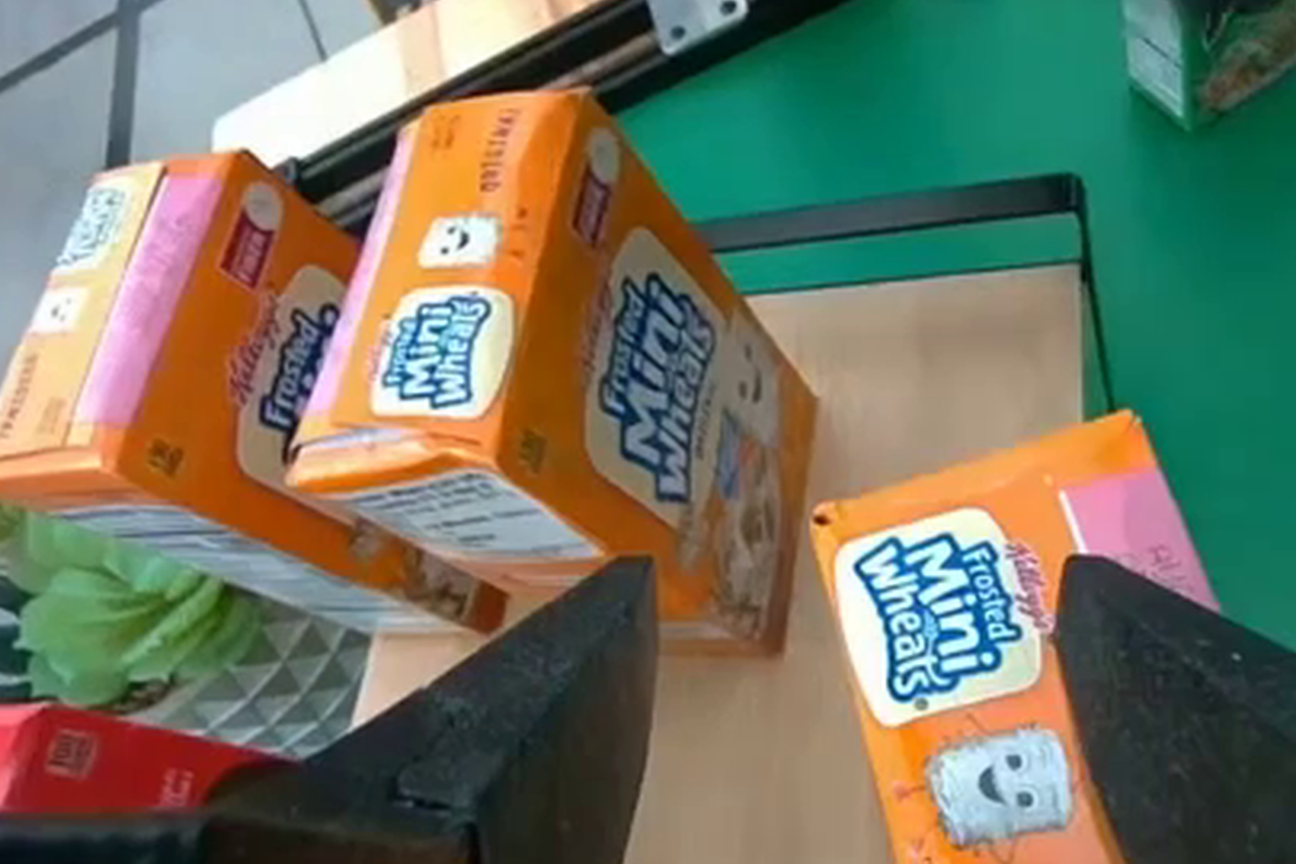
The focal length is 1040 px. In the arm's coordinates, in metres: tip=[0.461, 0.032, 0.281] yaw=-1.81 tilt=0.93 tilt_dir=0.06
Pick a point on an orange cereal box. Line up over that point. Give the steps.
Orange cereal box: pixel (968, 683)
Going straight down, the gripper lands at: (884, 623)
Offset right in the image ~ 0.008 m
Offset up in the image ~ -0.007 m
Image right, in the arm's axes = (cos(yaw), sin(yaw)) = (cos(-1.81), sin(-1.81)) = (-0.237, -0.972)
Image up, in the arm's axes = (-sin(yaw), cos(yaw)) = (0.972, -0.237)
Move = offset right * image right + offset up * image up = 0.008 * (-0.237, -0.972) + (-0.007) * (0.972, -0.237) = (-0.009, -0.006) m
New position = tip + move = (0.461, 0.032) + (-0.009, -0.006) = (0.452, 0.026) m
Length of the move = sqrt((-0.009)**2 + (-0.006)**2) = 0.011 m
Lined up before the move (within 0.02 m)? 0.011 < 0.02, so yes
